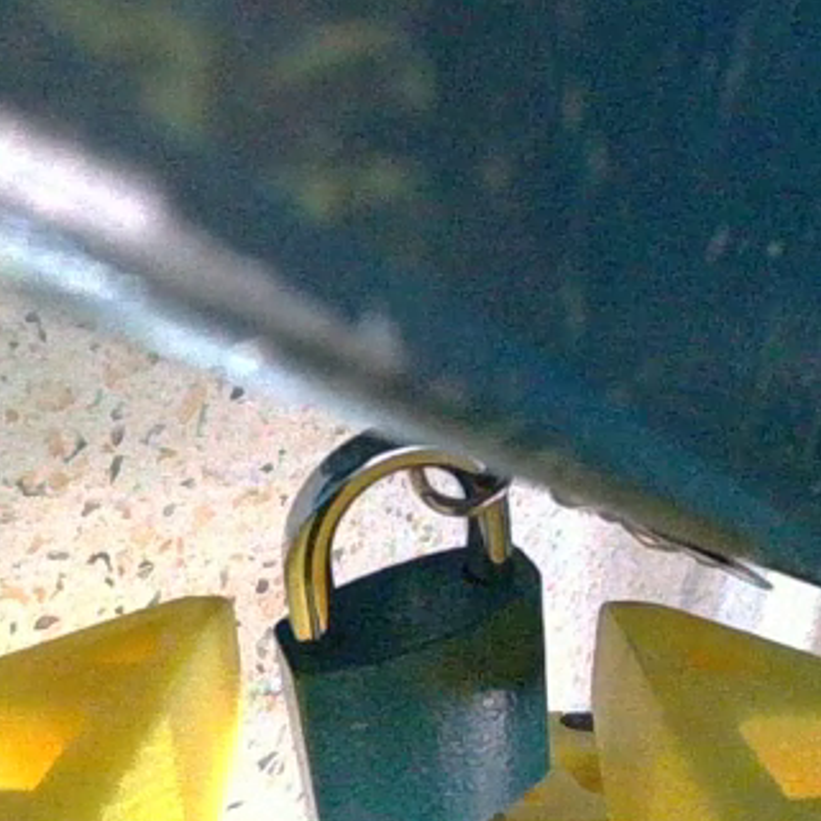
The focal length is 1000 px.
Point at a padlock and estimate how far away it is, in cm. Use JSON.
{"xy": [415, 658], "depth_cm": 8.4}
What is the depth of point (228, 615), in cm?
8.8
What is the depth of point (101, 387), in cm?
11.0
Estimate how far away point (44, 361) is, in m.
0.103
